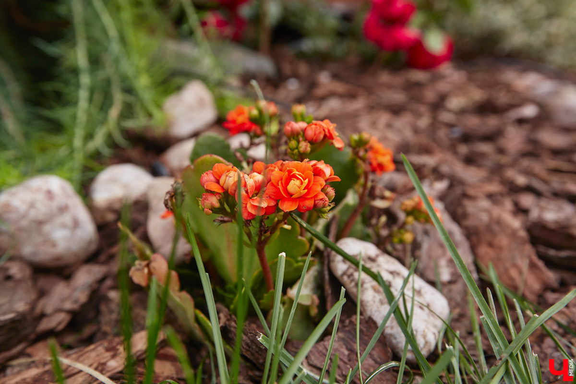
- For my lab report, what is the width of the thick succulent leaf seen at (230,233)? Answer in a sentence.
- That'd be about 4.0 centimetres.
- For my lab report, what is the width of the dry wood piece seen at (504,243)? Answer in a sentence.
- That'd be about 4.3 centimetres.
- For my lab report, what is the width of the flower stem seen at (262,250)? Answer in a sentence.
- That'd be about 0.4 centimetres.
